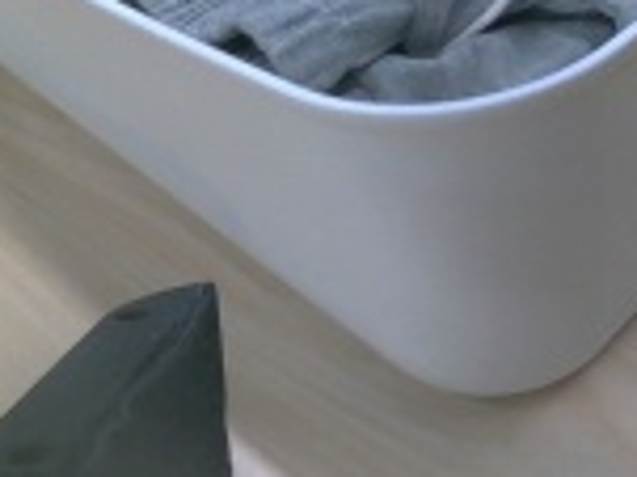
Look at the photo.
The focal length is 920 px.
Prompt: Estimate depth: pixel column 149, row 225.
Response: about 265 mm

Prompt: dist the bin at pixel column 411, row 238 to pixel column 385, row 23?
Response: about 80 mm

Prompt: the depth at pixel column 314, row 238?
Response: about 183 mm

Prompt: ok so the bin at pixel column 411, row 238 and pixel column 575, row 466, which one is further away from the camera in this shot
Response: pixel column 575, row 466

